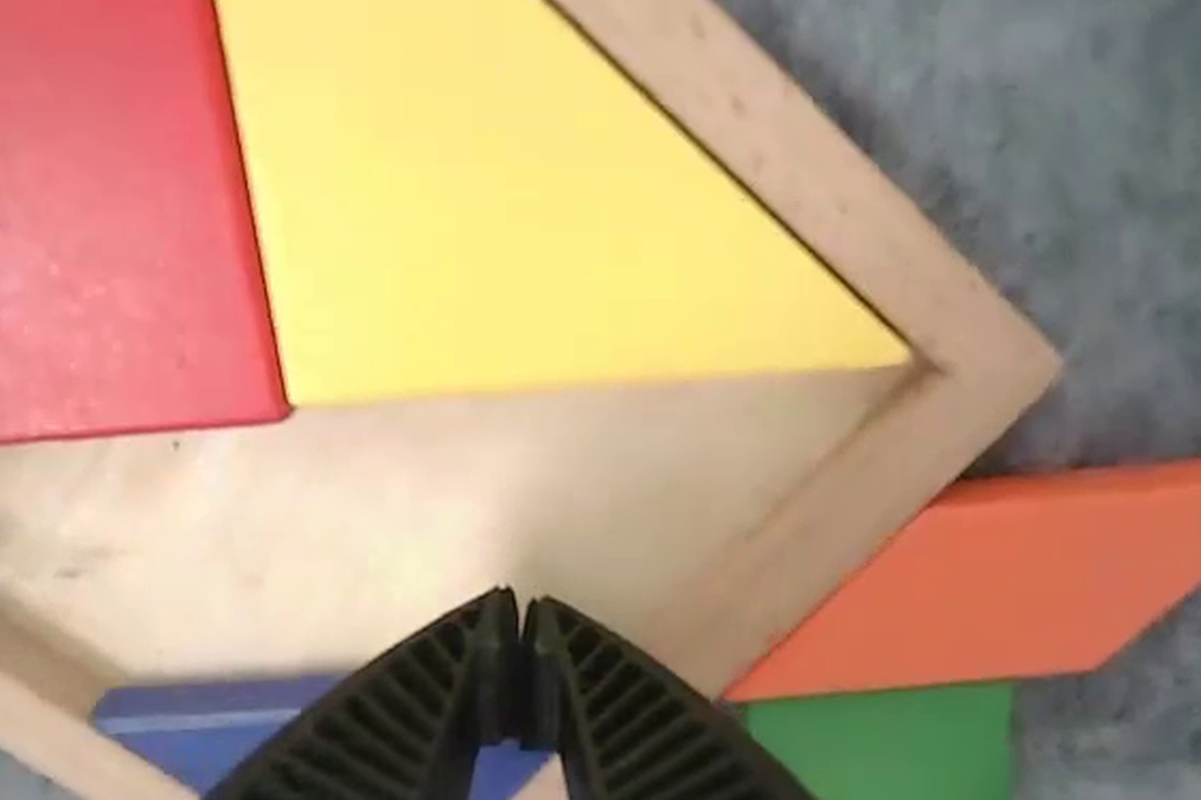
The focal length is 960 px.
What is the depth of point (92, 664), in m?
0.128
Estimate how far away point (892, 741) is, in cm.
12.5
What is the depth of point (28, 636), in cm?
12.6
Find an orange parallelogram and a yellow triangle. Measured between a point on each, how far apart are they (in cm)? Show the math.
Orange parallelogram: at (999, 581), depth ≈ 11.7 cm
Yellow triangle: at (513, 193), depth ≈ 10.3 cm
Difference in the image plane ≈ 7.2 cm
Depth difference = 11.7 − 10.3 = 1.4 cm
Total distance = √(difference in the image plane² + depth difference²) = √(7.2² + 1.4²) = 7.3 cm
